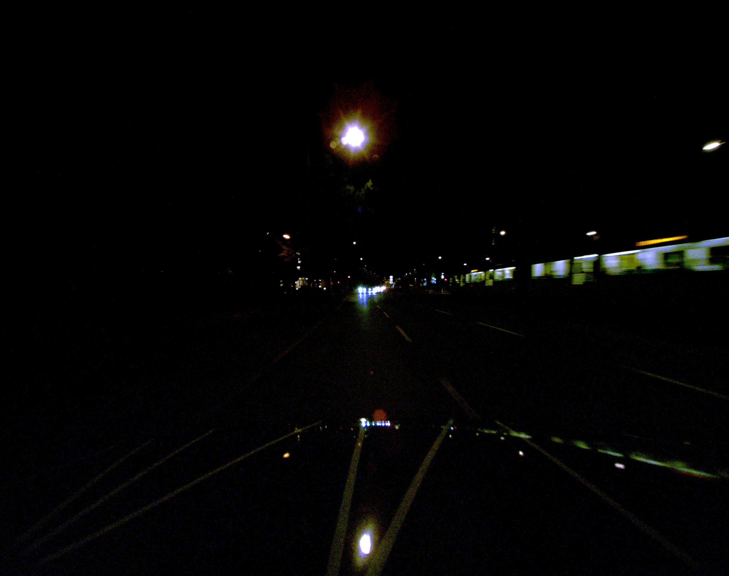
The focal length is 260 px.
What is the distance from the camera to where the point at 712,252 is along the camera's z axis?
10584 mm

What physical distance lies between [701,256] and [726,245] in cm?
252

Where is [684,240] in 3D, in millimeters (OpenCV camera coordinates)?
(11995, -1890, 9637)

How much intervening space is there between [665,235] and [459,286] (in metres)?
23.4

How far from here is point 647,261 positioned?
35.5 ft

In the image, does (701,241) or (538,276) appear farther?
(538,276)

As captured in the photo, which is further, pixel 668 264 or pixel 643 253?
pixel 643 253

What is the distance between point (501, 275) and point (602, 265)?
10.8 meters

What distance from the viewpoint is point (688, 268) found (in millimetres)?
9527

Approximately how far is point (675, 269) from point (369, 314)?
45.3ft

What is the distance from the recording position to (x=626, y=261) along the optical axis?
1422cm

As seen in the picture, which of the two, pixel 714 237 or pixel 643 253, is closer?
pixel 714 237

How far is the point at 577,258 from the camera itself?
14503 mm

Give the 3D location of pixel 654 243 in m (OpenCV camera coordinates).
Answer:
(11.91, -1.96, 10.57)

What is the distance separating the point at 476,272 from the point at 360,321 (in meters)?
20.2

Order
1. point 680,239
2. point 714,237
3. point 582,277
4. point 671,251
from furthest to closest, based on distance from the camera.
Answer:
point 582,277 > point 671,251 > point 680,239 > point 714,237

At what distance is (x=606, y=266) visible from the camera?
502 inches

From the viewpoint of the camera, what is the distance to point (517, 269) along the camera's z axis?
20283 mm

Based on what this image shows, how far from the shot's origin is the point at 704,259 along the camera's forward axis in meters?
10.8

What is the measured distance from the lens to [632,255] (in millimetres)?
13426

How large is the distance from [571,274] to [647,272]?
24.5ft

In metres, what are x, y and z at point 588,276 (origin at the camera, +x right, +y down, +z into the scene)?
(11.88, -0.75, 13.67)

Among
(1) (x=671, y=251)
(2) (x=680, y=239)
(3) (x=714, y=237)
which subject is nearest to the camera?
(3) (x=714, y=237)
